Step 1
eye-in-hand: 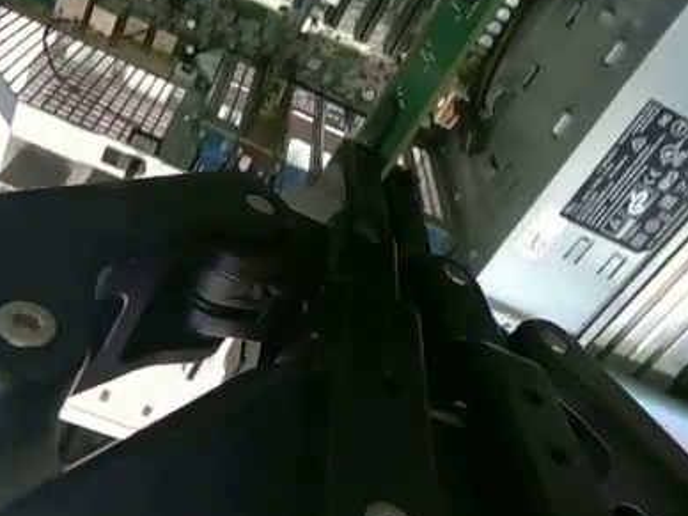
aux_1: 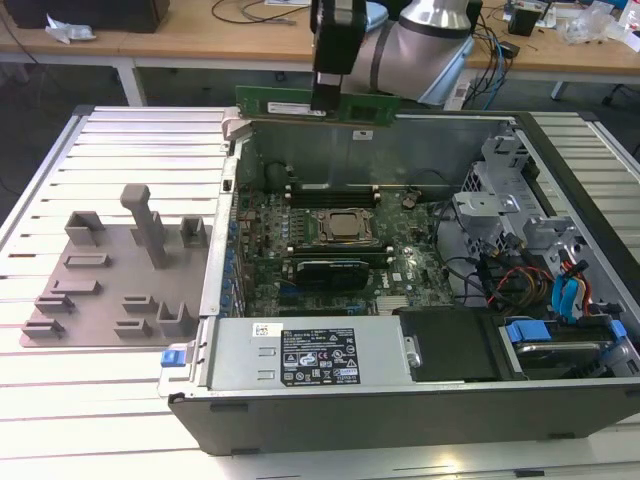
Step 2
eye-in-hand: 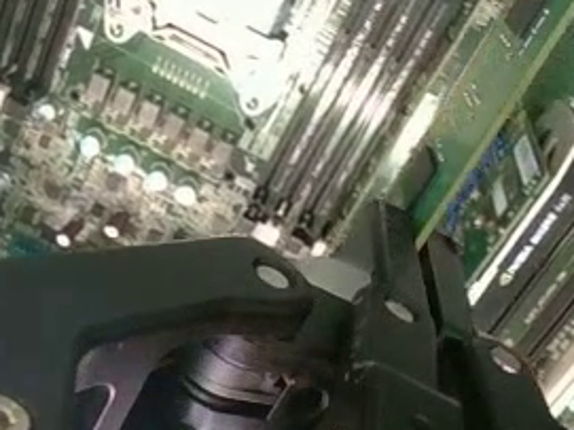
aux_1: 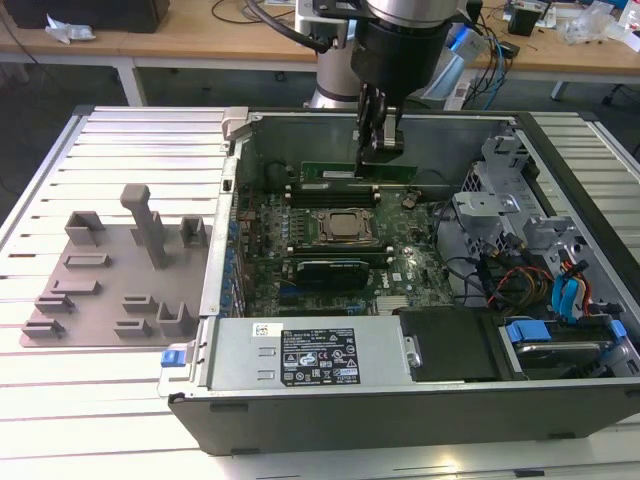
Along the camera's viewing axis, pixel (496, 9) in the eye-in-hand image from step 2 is thirty centimetres out.
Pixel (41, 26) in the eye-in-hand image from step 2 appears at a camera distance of thirty-three centimetres.
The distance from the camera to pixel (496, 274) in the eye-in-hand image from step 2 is twenty-six centimetres.
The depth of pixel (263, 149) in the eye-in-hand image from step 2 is thirty-three centimetres.
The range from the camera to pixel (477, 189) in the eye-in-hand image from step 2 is thirty centimetres.
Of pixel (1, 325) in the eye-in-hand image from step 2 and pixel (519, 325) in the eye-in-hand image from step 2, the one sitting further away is pixel (519, 325) in the eye-in-hand image from step 2.
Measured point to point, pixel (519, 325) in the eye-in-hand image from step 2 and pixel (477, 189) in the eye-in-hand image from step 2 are seven centimetres apart.
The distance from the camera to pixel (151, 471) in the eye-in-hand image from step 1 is seven centimetres.
